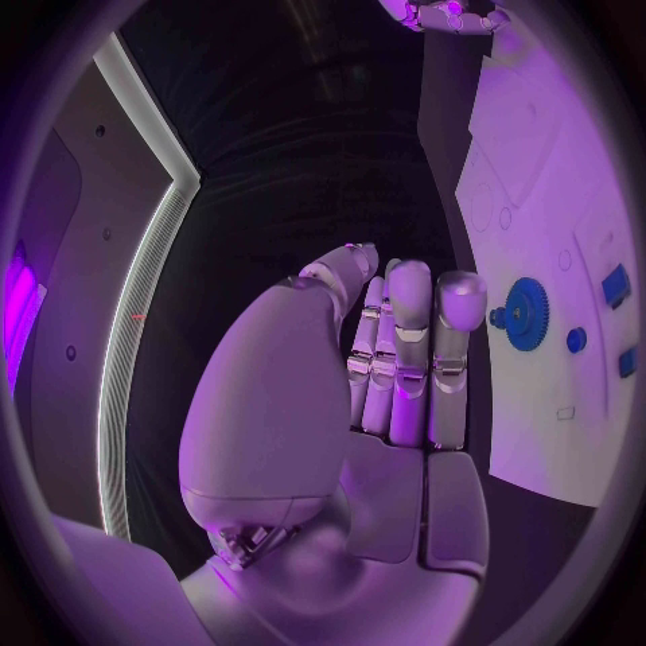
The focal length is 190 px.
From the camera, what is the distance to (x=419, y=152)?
0.749 meters

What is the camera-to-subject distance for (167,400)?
80.7 centimetres

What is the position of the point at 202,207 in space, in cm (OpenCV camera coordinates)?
(-97.1, -73.3, 113.5)

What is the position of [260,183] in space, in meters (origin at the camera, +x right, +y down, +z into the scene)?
(-0.417, -0.717, 0.992)

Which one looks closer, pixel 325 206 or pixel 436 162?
pixel 436 162

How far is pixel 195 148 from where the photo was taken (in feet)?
3.552

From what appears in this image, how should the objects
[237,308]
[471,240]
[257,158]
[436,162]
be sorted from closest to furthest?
1. [471,240]
2. [436,162]
3. [237,308]
4. [257,158]

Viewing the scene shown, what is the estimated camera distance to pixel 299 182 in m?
0.902

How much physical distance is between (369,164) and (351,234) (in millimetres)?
385

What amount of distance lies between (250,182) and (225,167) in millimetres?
473

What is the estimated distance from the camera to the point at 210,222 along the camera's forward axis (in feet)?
3.439

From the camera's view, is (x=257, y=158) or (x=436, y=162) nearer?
(x=436, y=162)

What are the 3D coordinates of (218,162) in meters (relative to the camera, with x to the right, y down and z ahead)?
(-0.916, -1.110, 1.167)

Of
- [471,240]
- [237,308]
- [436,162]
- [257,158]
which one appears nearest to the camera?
[471,240]

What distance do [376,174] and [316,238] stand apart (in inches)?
16.65

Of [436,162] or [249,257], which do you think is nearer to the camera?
[436,162]

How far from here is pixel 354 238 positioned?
0.747 metres

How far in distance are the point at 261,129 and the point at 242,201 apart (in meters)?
0.479

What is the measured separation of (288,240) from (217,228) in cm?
59.0

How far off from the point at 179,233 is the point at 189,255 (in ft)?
1.132

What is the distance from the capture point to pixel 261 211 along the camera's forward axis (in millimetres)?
927

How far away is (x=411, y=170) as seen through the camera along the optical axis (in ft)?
2.462

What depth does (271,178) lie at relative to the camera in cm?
97.6
